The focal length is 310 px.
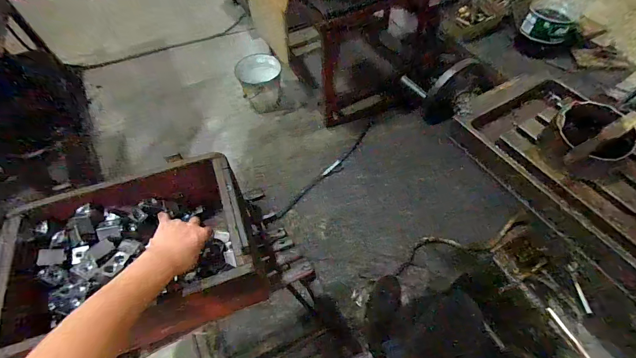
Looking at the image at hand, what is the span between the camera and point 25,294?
0.452m

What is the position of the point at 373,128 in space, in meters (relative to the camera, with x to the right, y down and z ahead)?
(0.290, -0.265, 1.612)

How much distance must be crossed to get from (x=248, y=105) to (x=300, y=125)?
312 mm

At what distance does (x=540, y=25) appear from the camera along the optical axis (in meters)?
1.229

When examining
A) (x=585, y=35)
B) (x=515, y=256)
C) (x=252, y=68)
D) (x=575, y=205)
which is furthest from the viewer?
(x=252, y=68)

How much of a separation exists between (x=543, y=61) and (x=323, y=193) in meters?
1.151

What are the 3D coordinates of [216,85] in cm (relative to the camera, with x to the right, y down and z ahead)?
(-64.0, -59.2, 196.3)

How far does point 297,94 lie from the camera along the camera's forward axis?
1.737 metres

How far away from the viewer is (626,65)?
1.217 meters

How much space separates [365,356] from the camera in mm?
982

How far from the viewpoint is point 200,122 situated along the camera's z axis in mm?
1983

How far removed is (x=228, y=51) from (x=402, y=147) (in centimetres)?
130.1

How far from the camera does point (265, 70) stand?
1728 millimetres

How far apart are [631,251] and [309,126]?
1.527 metres

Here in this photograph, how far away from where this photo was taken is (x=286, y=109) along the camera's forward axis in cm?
178.4

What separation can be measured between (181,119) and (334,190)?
1.202 meters

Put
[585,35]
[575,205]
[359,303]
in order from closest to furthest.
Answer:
[575,205] → [359,303] → [585,35]

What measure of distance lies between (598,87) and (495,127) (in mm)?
1119

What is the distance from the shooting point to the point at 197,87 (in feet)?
6.695

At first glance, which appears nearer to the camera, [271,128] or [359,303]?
[359,303]

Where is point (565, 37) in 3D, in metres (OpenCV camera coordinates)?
(1.009, -0.576, 1.265)

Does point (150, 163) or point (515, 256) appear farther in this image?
point (150, 163)
